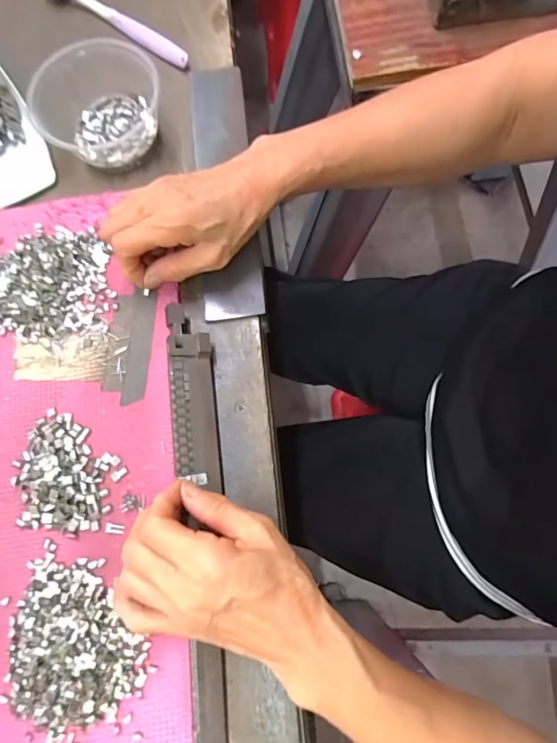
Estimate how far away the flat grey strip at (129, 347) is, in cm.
34.3
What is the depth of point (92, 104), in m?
0.343
